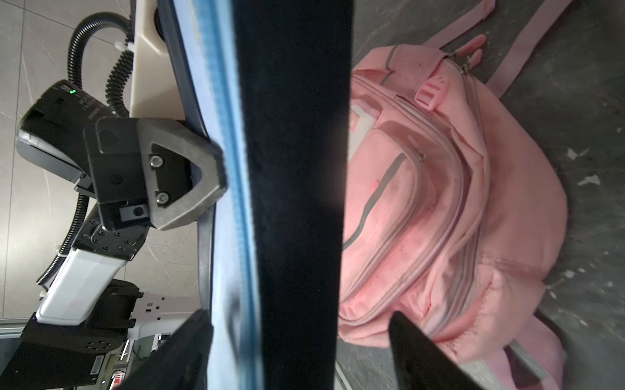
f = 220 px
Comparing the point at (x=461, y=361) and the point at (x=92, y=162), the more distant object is the point at (x=461, y=361).
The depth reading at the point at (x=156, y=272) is 72.1 cm.
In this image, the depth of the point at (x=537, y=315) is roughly 18.9 cm.
